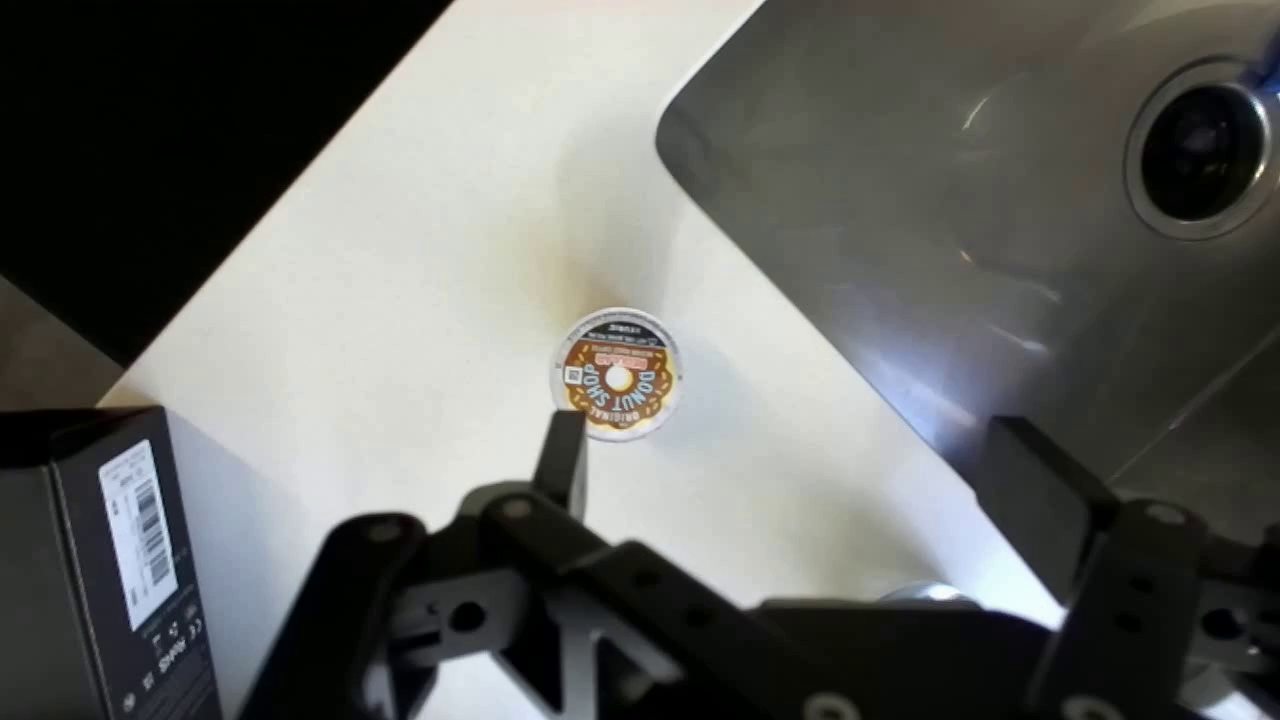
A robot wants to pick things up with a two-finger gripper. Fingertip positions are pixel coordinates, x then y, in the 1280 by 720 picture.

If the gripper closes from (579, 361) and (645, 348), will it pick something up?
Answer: No

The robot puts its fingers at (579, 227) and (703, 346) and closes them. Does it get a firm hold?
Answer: No

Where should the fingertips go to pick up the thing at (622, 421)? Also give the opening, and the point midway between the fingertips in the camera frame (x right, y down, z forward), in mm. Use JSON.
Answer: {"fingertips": [[526, 370], [698, 339]], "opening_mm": 69, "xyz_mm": [-12, -3, 287]}

